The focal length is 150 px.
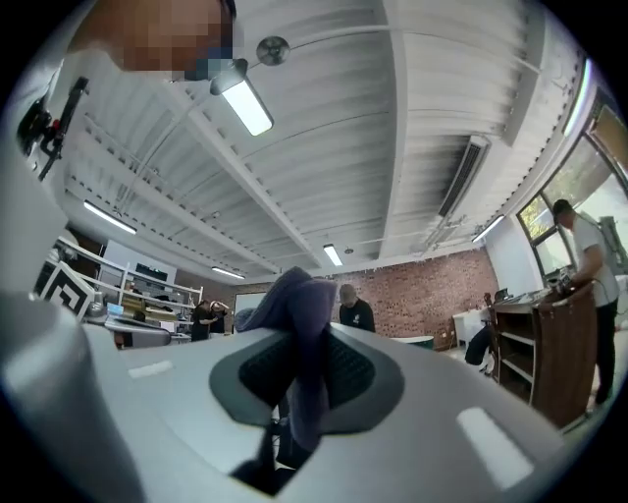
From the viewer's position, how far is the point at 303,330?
87mm

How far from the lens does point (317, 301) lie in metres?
0.091

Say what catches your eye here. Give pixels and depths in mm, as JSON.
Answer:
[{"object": "cloth", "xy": [299, 315], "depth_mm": 88}]

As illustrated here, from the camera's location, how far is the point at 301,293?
0.091m
